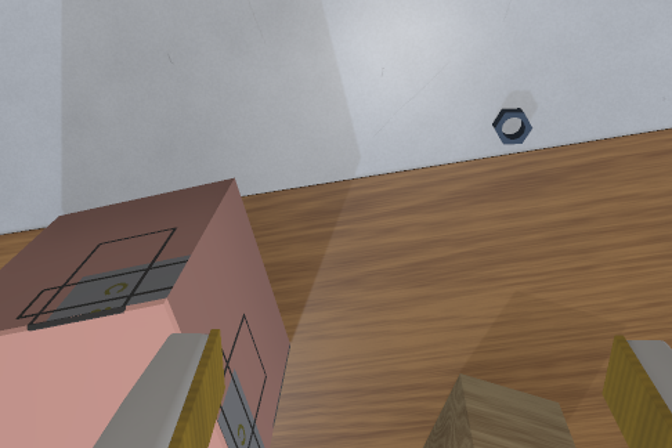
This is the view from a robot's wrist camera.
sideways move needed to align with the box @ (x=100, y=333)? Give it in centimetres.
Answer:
6.5 centimetres to the left
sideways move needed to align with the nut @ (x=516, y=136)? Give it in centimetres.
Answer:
3.7 centimetres to the right
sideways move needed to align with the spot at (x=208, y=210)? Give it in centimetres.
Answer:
5.1 centimetres to the left
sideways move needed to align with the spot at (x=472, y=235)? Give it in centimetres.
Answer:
2.7 centimetres to the right
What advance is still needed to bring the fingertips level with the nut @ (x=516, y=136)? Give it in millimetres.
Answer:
94 millimetres
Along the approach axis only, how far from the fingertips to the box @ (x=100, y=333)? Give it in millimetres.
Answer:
28 millimetres
